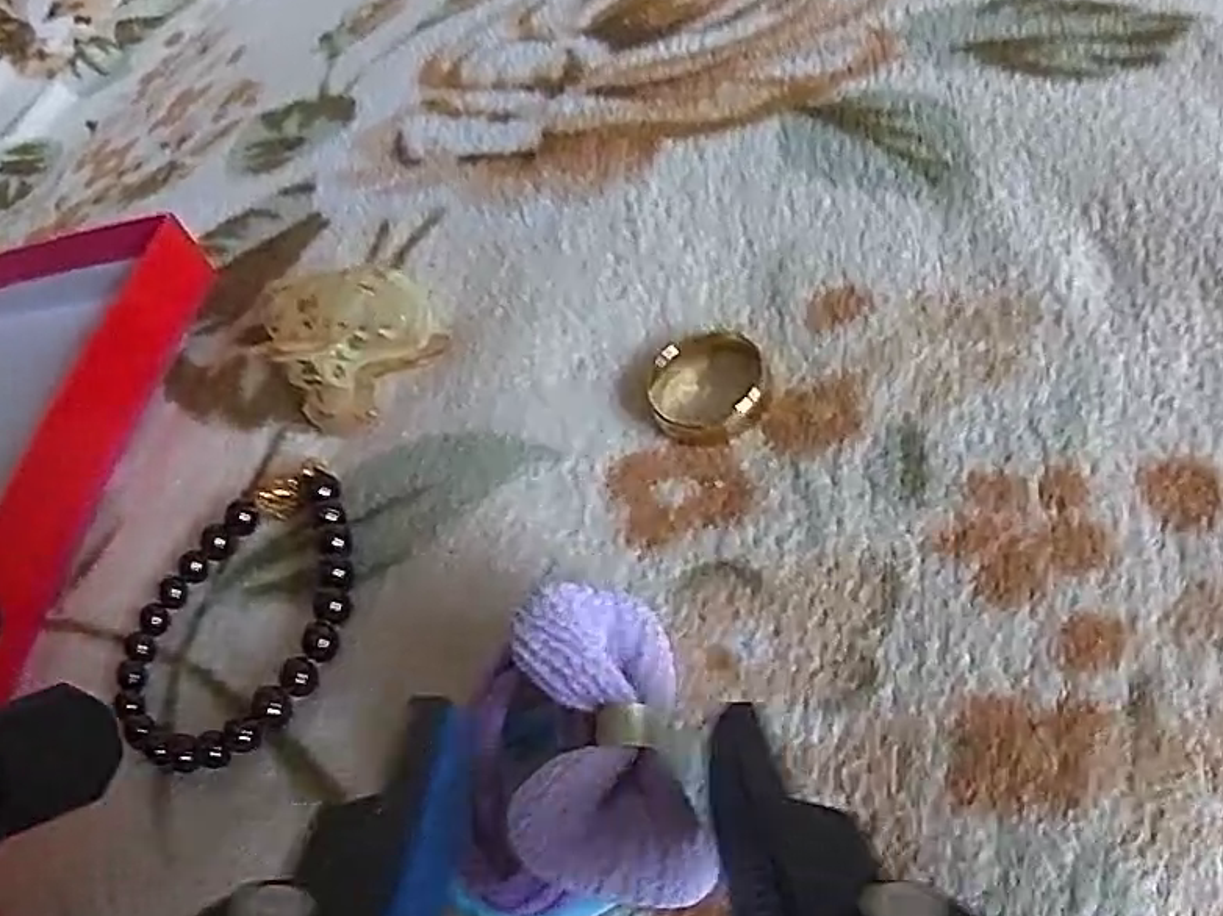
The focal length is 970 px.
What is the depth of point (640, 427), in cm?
17.7
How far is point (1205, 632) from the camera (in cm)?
11.2
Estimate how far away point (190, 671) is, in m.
0.189
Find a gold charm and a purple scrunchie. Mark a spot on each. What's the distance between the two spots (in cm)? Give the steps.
Gold charm: pixel (335, 332), depth ~ 20.5 cm
Purple scrunchie: pixel (570, 819), depth ~ 12.1 cm
Difference across the image ~ 9.2 cm
Depth difference = 20.5 - 12.1 = 8.4 cm
Total distance = sqrt(difference across the image**2 + depth difference**2) = sqrt(9.2**2 + 8.4**2) = 12.5 cm
